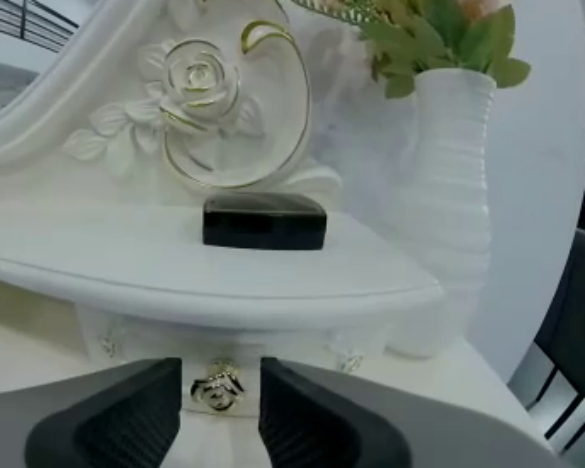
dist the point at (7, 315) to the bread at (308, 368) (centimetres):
no bread visible
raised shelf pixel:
(130, 266)
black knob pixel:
no black knob in this image
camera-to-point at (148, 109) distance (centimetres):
16.9
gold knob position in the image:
(218, 388)
